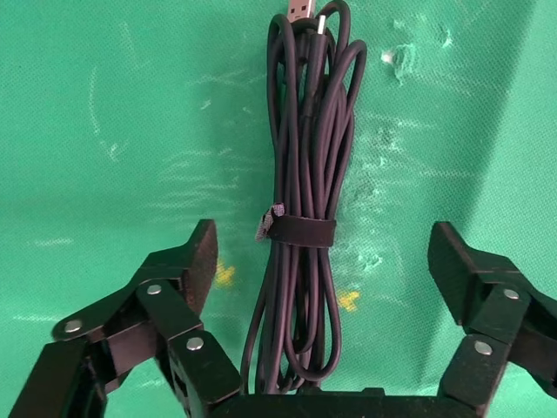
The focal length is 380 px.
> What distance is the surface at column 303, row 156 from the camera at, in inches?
6.0
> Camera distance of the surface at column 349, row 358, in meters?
0.197
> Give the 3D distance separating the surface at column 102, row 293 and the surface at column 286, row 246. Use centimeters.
10.2
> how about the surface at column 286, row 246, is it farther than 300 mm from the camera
no
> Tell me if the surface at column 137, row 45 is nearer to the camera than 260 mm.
yes
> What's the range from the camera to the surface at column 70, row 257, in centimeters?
19.2
